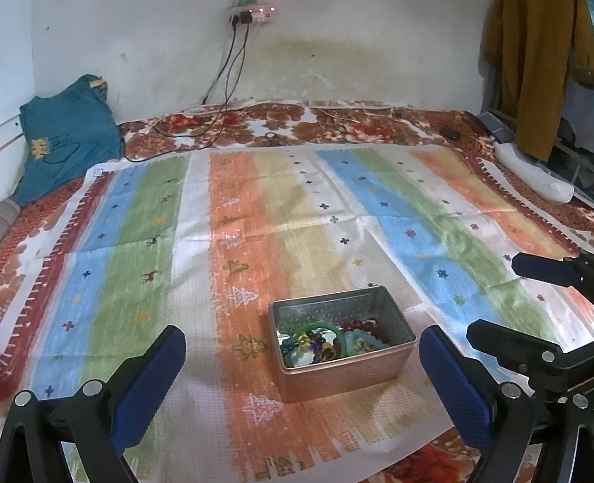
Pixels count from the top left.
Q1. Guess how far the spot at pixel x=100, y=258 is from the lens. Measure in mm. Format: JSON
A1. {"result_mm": 429}

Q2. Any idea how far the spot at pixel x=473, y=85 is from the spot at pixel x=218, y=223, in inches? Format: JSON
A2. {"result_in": 55.1}

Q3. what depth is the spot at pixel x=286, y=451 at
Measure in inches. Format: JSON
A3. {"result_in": 8.7}

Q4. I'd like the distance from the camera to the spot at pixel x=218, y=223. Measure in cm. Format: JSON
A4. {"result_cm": 53.3}

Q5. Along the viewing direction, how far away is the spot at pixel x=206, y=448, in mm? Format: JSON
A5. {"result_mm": 216}

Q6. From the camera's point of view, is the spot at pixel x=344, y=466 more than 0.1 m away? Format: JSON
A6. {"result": true}

